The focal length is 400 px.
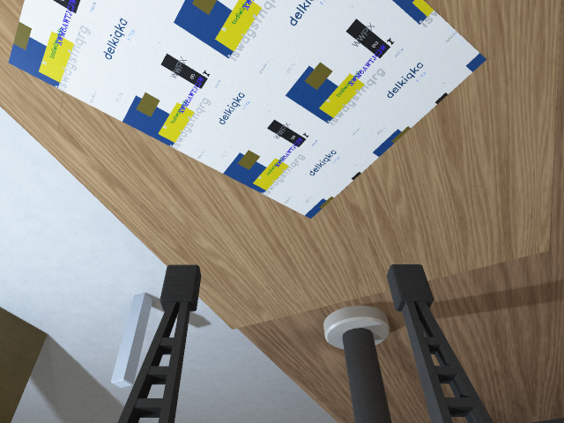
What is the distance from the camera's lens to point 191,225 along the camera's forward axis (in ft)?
1.402

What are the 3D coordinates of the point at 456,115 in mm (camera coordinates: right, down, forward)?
(147, -81, 345)

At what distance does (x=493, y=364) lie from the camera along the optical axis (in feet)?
2.255

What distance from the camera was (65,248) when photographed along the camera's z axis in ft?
5.137

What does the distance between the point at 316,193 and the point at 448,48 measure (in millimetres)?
167

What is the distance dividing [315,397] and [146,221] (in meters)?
0.530

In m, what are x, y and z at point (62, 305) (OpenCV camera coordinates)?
(-1.034, 0.441, 1.842)

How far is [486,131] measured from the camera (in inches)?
14.12

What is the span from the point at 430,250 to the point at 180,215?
0.286 meters

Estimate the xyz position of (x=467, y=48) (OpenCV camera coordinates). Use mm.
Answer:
(138, -122, 305)

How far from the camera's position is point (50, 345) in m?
2.101

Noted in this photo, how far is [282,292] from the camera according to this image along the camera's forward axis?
52.0 centimetres

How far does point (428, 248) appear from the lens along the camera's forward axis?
1.534 feet

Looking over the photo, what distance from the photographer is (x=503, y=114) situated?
1.138 ft

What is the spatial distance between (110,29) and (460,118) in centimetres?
28.7

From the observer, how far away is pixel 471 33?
11.72 inches
